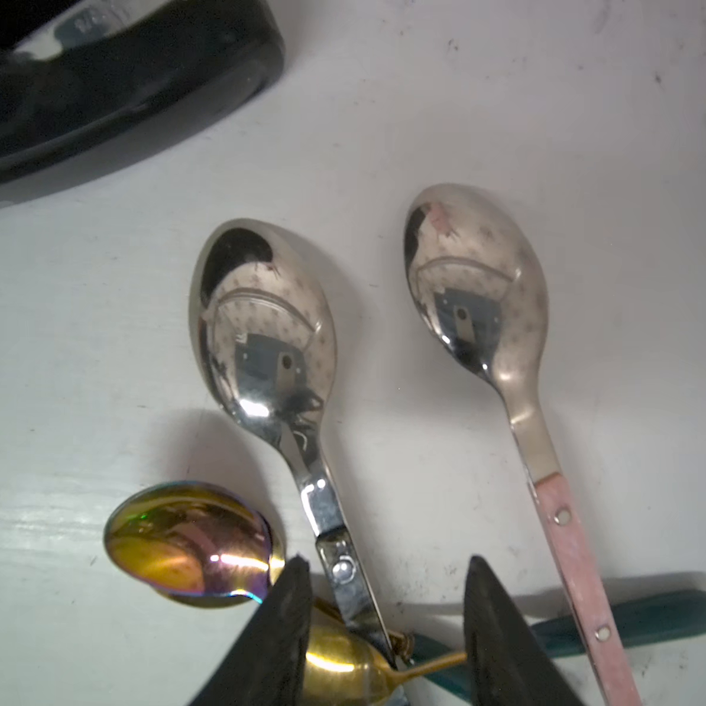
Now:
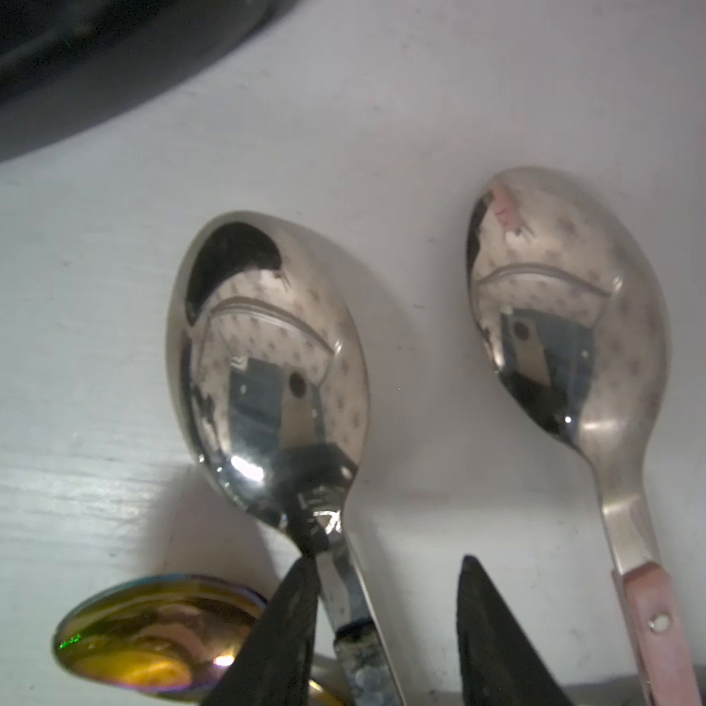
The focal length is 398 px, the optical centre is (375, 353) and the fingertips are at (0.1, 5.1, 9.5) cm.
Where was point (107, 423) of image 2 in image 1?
[141, 378]
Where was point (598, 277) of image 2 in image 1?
[506, 268]
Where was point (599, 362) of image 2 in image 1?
[505, 324]
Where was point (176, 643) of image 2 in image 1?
[193, 542]
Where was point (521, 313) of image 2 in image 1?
[453, 294]
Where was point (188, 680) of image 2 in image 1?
[199, 575]
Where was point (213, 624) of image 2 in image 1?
[219, 528]
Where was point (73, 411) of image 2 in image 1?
[115, 370]
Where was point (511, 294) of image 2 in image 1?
[442, 278]
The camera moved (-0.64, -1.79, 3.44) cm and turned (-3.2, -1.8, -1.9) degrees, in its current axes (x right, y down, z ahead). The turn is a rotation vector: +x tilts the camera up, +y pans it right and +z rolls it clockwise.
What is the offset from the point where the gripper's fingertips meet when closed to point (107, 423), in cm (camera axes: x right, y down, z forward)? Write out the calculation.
Same point in image 1: (141, 378)
Lens distortion: small
Corrected for the turn = (141, 378) rotated by (3.2, 1.8, 1.9) degrees = (158, 348)
Disparity in y = 348 − 423 = -75 px
Pixels from centre = 348 − 353 = -5 px
Depth = (focal length × move down − pixels from centre × move ahead) ÷ disparity = (398 × (-1.79) − (-5) × 3.44) ÷ (-75) = (-712.42 − (-17.2)) ÷ (-75) = -695.22 ÷ (-75) = 9.3 cm
Right of the camera = (x − centre x) × depth ÷ focal length = (107 − 375) × 9.3 ÷ 398 = -6.3 cm
Down from the camera = (y − centre y) × depth ÷ focal length = (423 − 353) × 9.3 ÷ 398 = 1.6 cm
Offset = (right, down, depth) − fingertips = (-6.3, 1.6, 9.3) − (0.1, 5.1, 9.5) = (-6.4, -3.5, -0.2) cm
Would the fingertips close on that exact spot? no
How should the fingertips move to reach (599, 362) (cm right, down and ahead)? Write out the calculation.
Same point in image 1: (505, 324)
Lens distortion: small
Corrected for the turn = (505, 324) rotated by (3.2, 1.8, 1.9) degrees = (521, 306)
Disparity in x = 521 − 599 = -78 px
Pixels from centre = 521 − 375 = 146 px
Depth = (focal length × move right − pixels from centre × move ahead) ÷ disparity = (398 × (-0.64) − 146 × 3.44) ÷ (-78) = (-254.72 − 502.24) ÷ (-78) = -756.96 ÷ (-78) = 9.7 cm
Right of the camera = (x − centre x) × depth ÷ focal length = (599 − 375) × 9.7 ÷ 398 = 5.5 cm
Down from the camera = (y − centre y) × depth ÷ focal length = (362 − 353) × 9.7 ÷ 398 = 0.2 cm
Offset = (right, down, depth) − fingertips = (5.5, 0.2, 9.7) − (0.1, 5.1, 9.5) = (5.4, -4.9, 0.2) cm
Would the fingertips close on that exact spot? no
